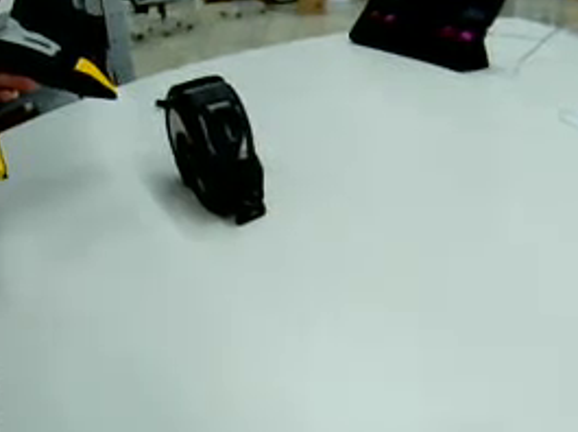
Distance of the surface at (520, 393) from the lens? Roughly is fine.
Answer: 0.18 m
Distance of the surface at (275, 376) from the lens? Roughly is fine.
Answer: 0.21 m
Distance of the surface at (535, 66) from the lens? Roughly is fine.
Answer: 0.61 m
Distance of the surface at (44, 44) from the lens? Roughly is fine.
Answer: 0.33 m
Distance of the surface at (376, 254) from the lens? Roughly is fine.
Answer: 0.28 m
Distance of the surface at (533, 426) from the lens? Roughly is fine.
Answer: 0.17 m
